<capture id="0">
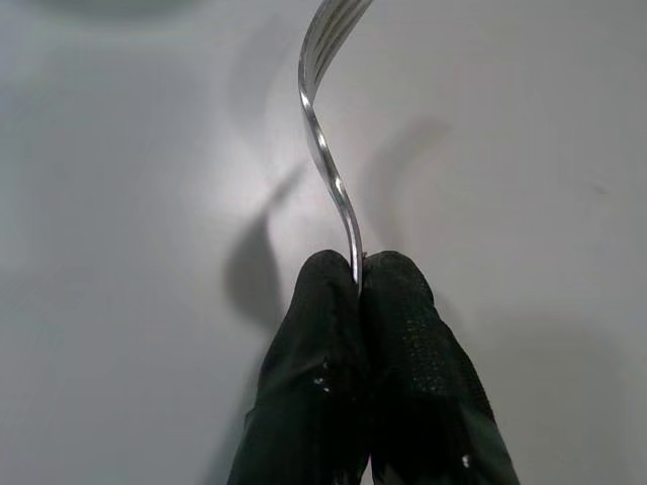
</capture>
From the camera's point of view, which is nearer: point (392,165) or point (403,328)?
point (403,328)

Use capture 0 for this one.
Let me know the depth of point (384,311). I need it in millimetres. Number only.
72

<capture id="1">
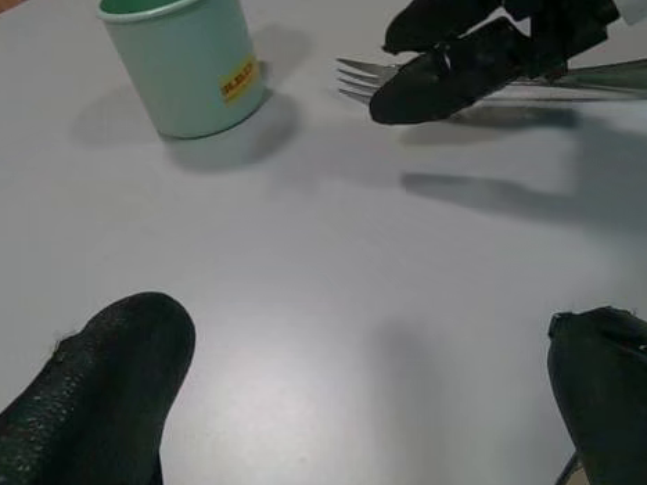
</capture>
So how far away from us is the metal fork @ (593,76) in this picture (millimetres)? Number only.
307

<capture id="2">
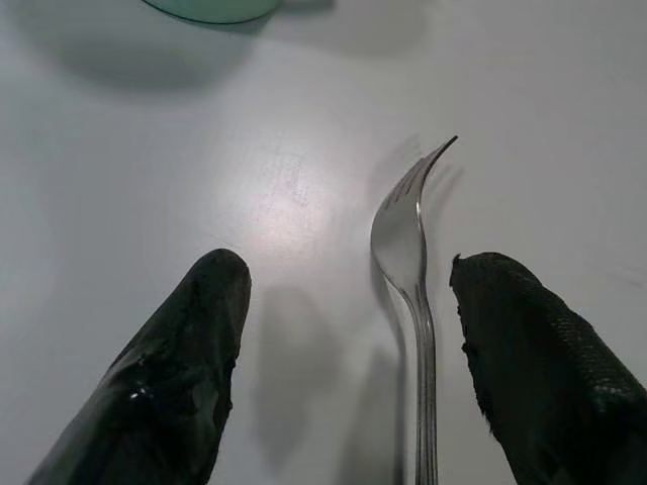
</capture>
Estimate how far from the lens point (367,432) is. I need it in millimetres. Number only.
121

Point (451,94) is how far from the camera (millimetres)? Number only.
180

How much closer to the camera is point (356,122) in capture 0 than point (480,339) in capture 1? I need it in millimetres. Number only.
69

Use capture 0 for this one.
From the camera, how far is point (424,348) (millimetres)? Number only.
63

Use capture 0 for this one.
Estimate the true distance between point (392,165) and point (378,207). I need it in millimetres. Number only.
18

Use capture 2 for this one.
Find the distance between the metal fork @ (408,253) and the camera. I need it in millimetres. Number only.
128

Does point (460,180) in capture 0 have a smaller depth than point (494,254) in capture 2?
no

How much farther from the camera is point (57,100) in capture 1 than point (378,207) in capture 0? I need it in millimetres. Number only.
291

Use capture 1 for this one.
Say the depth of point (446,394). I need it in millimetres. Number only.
201

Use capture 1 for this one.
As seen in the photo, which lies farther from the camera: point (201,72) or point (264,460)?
point (201,72)

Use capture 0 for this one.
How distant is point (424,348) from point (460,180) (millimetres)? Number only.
97

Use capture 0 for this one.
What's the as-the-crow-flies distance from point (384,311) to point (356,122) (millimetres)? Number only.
91

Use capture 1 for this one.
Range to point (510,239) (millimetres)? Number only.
246

